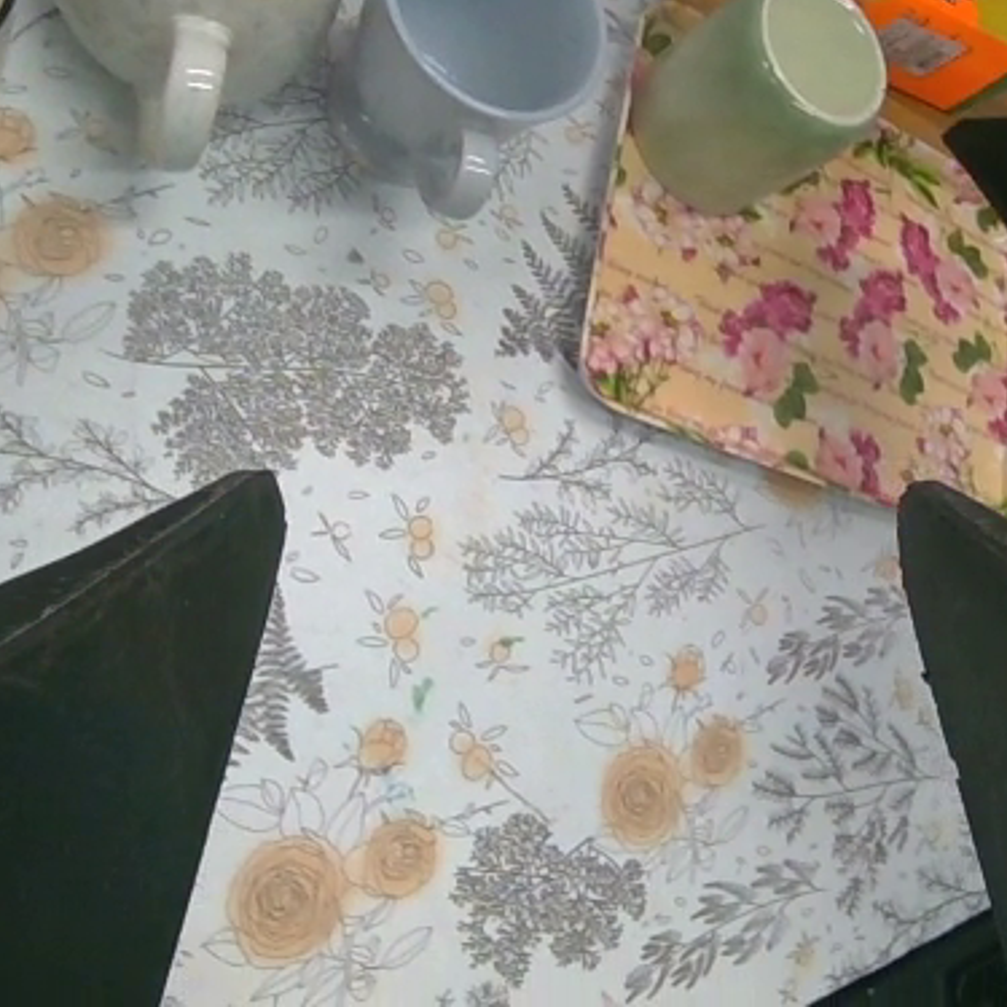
> If this photo were printed and then turned round through a full circle, which side would the green mug at pixel (763, 92) be on, right or left?
Right.
> If this photo were flipped top to bottom, which half would the green mug at pixel (763, 92) appear in, left or right?
Right.
